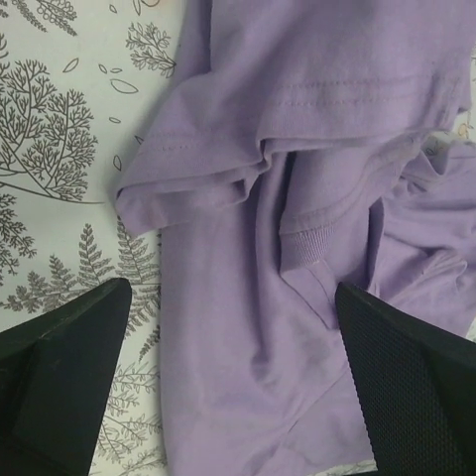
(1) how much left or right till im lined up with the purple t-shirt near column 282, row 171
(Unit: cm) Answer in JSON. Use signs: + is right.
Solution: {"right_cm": 2.4}
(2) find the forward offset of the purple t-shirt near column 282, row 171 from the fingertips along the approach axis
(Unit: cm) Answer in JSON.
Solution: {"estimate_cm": 6.0}
